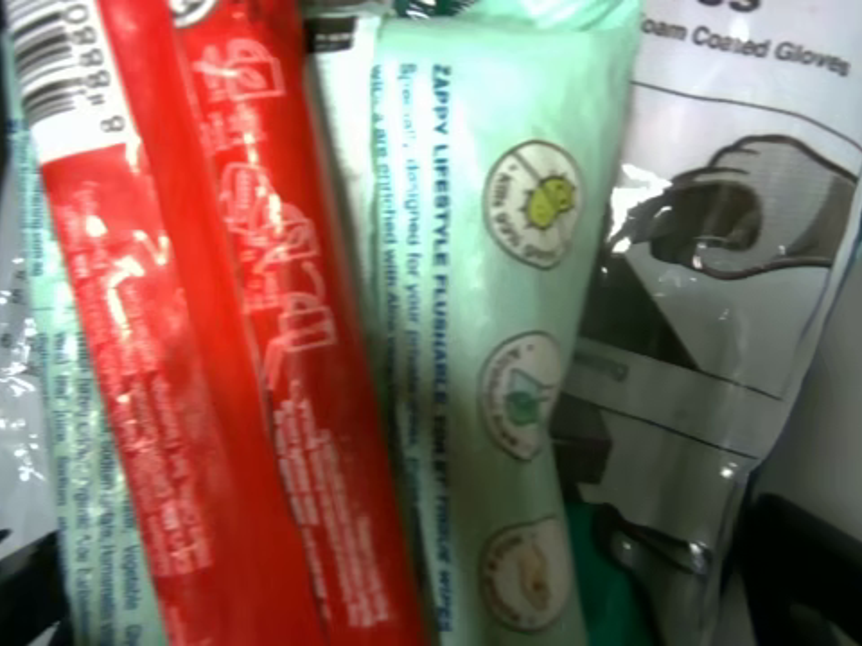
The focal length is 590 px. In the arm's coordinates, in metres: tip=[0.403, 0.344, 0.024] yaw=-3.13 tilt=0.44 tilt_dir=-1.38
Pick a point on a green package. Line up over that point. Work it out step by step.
Green package: at (500, 88)
Where the gripper would land: (441, 530)
Gap right in the picture: about 0.009 m
Gap up in the picture: about 0.061 m
Picture right, in the arm's axes = (cos(yaw), sin(yaw)) = (cos(-3.13), sin(-3.13)) = (-1.000, -0.012)
Picture up, in the arm's axes = (-sin(yaw), cos(yaw)) = (0.012, -1.000)
Move = gap right * picture right + gap up * picture up = 0.009 * (-1.000, -0.012) + 0.061 * (0.012, -1.000) = (-0.008, -0.061) m
Target = tip + move = (0.403, 0.344) + (-0.008, -0.061) = (0.395, 0.283) m
Length of the move = sqrt((-0.008)^2 + (-0.061)^2) = 0.062 m
Already lined up (within 0.02 m)? 0.062 >= 0.02, so no
